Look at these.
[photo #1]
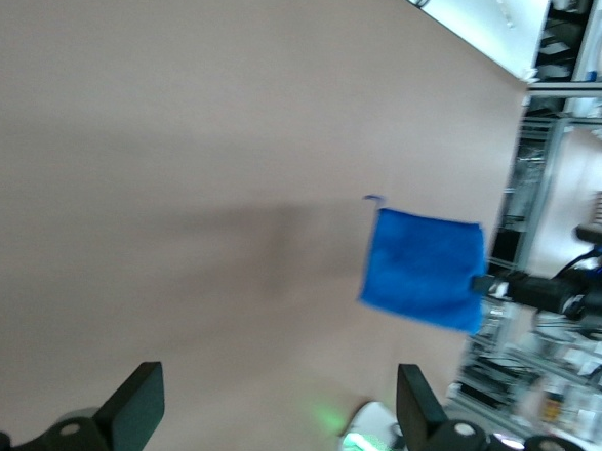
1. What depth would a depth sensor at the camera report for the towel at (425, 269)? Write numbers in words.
fifty-five centimetres
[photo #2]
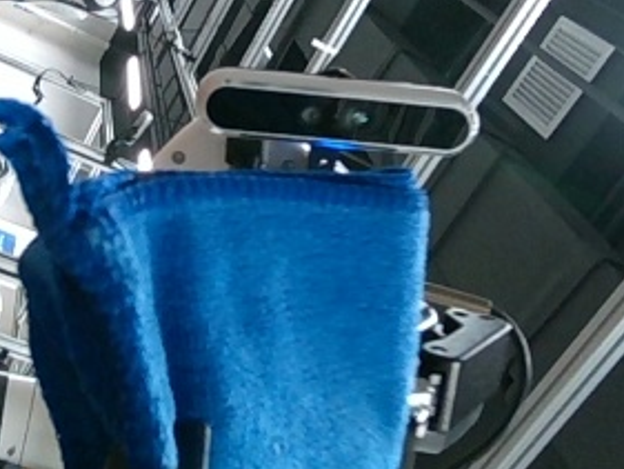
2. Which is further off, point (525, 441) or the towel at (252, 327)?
point (525, 441)
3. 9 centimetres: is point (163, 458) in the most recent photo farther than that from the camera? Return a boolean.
true
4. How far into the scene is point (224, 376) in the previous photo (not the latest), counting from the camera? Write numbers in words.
sixty-five centimetres
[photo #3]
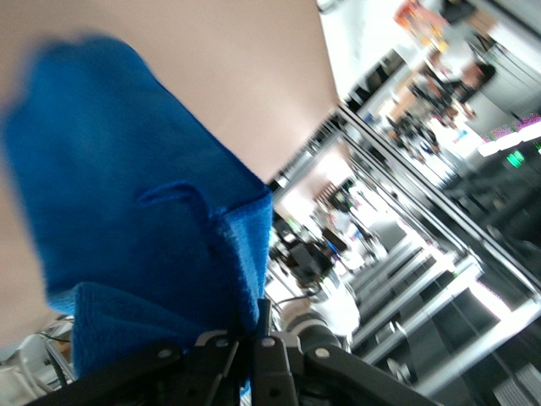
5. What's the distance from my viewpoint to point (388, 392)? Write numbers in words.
nine centimetres
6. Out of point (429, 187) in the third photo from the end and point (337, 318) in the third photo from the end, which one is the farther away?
point (429, 187) in the third photo from the end
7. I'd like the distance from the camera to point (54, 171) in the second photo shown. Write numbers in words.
fourteen centimetres
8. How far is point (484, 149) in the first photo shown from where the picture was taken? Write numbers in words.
one hundred twenty-three centimetres
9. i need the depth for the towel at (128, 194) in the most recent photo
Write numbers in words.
twenty centimetres
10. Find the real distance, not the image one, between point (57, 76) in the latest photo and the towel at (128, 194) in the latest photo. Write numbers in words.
twelve centimetres
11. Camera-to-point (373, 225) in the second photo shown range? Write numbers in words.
nineteen centimetres
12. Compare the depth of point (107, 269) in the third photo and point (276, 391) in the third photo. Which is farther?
point (107, 269) in the third photo
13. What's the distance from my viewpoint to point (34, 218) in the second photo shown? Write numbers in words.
fourteen centimetres
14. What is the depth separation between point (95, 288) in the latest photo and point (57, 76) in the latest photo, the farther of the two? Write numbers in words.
eight centimetres
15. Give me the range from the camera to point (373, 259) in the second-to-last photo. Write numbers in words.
nineteen centimetres
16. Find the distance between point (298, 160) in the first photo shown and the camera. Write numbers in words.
sixty-seven centimetres
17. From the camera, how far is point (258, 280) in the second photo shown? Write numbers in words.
eighteen centimetres
